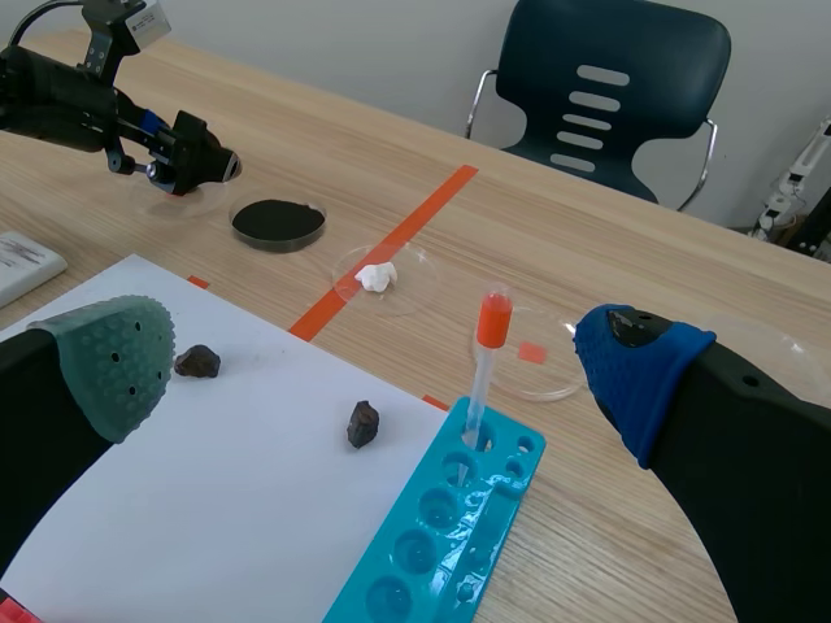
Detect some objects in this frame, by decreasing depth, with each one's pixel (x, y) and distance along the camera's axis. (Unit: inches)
dark blue chair: [594, 82]; 42.6 in
clear petri dish: [143, 197]; 19.0 in
petri dish with black powder: [277, 225]; 18.3 in
clear petri dish: [417, 284]; 17.2 in
clear petri dish: [790, 362]; 16.6 in
white crumpled material: [373, 278]; 16.5 in
clear petri dish: [538, 361]; 15.3 in
dark brown rock: [200, 361]; 13.1 in
dark brown rock: [362, 427]; 12.3 in
white paper sheet: [253, 492]; 11.5 in
blue test tube rack: [434, 556]; 8.3 in
orange-capped test tube: [496, 308]; 8.0 in

